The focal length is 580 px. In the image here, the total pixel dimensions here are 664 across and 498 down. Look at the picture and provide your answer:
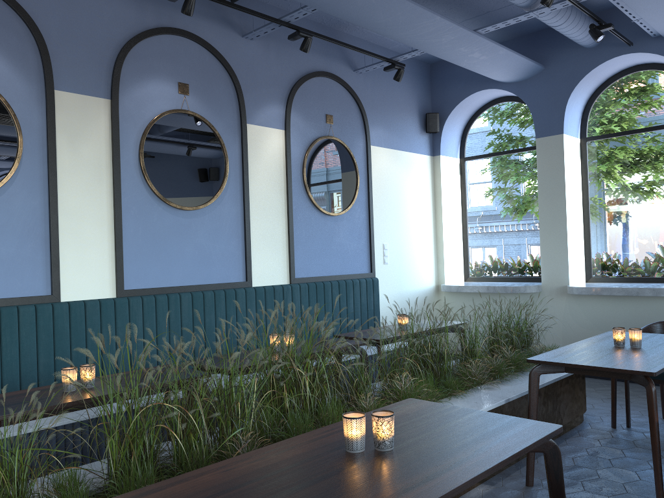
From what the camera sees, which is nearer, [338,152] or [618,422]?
[618,422]

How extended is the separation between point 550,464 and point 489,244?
569 cm

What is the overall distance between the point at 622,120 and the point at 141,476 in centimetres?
624

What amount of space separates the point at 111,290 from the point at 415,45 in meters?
3.54

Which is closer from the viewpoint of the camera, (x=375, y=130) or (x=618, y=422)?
(x=618, y=422)

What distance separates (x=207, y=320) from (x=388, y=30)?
2985mm

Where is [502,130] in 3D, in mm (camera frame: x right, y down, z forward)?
(2200, -1538, 7432)

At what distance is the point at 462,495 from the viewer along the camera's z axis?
3.33 meters

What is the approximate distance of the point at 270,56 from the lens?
5620 millimetres

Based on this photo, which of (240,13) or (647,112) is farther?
(647,112)

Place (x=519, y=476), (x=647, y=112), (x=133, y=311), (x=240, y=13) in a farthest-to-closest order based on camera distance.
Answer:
1. (x=647, y=112)
2. (x=240, y=13)
3. (x=133, y=311)
4. (x=519, y=476)

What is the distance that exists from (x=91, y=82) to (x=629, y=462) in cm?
463

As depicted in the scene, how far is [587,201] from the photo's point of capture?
6.68 metres

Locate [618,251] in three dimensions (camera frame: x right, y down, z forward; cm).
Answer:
(323, 3, 647)

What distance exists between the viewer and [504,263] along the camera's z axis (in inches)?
293

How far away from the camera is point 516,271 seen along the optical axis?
7.33 m

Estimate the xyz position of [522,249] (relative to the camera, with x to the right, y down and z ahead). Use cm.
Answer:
(241, 1, 726)

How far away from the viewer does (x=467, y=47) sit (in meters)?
5.60

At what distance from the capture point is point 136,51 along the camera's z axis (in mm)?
4615

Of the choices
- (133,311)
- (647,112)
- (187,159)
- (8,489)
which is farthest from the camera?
(647,112)

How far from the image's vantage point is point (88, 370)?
305 cm

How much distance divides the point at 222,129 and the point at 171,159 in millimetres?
619

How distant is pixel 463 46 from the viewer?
556 centimetres
